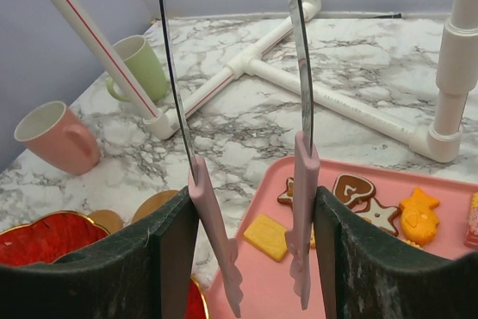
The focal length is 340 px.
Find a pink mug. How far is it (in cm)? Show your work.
Position in the image: (50, 131)
Opposite edges: (30, 112), (88, 170)
Size in pixels = sqrt((88 - 30)**2 + (170 - 112)**2) = 82 px
Physical size ~ 12.3 cm
Distance = focal length * physical size / size in pixels = 340 * 12.3 / 82 = 51.0 cm
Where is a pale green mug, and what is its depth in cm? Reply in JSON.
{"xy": [138, 55], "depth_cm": 55.8}
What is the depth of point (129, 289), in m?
0.08
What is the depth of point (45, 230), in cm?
30.4
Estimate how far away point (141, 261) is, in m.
0.08
